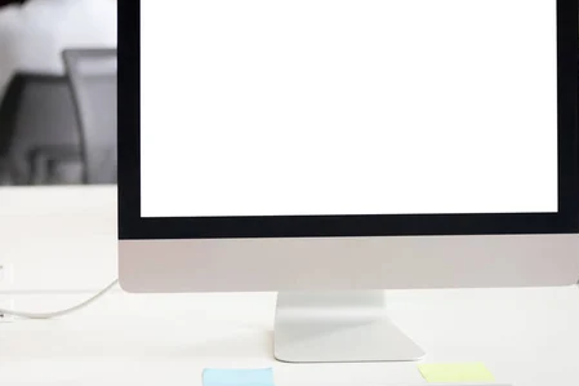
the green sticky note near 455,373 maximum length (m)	0.08
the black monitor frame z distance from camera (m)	1.78
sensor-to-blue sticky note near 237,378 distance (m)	1.71
